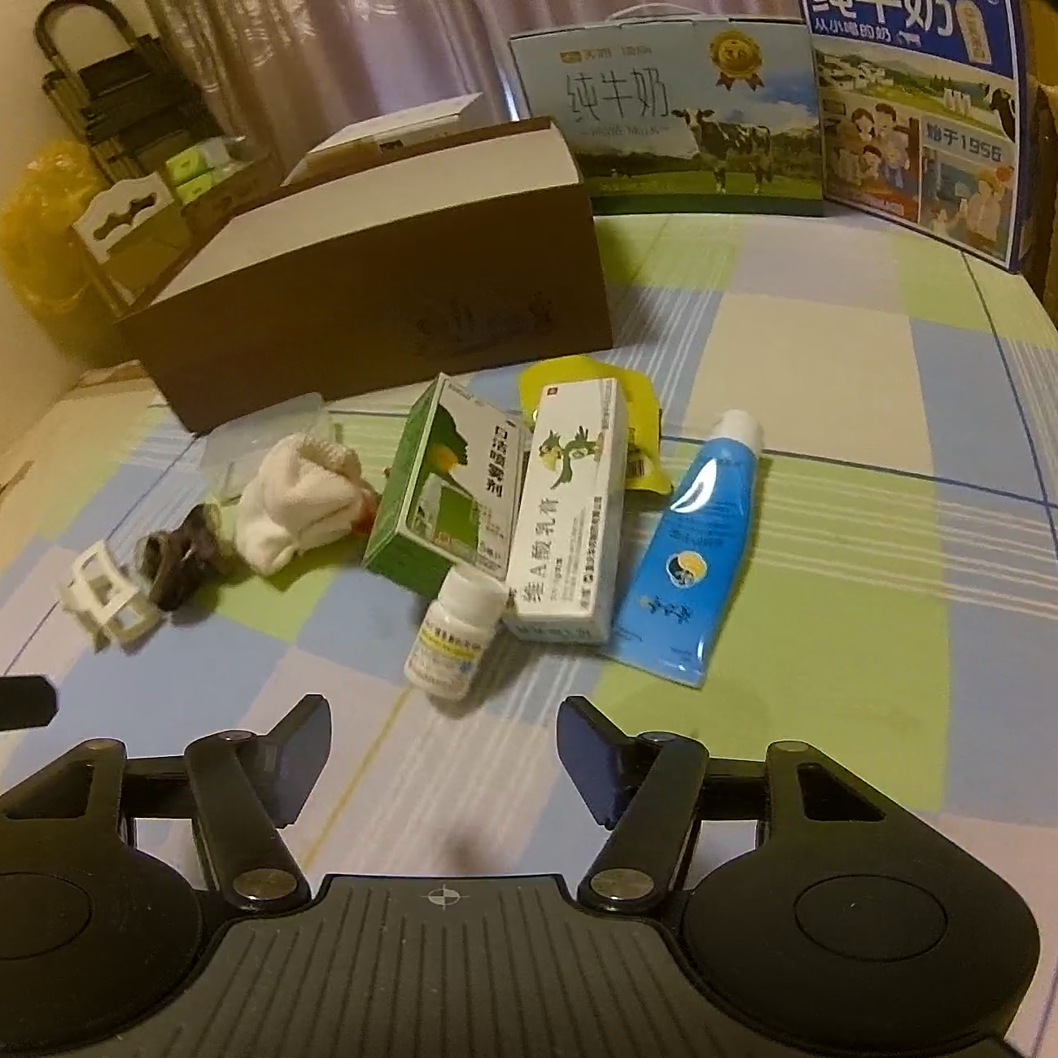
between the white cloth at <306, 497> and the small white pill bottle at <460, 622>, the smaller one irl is the small white pill bottle.
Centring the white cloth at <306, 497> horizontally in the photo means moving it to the right.
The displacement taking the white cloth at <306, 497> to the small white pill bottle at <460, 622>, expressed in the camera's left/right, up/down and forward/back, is 7.2 centimetres right, 5.4 centimetres down and 5.9 centimetres back.
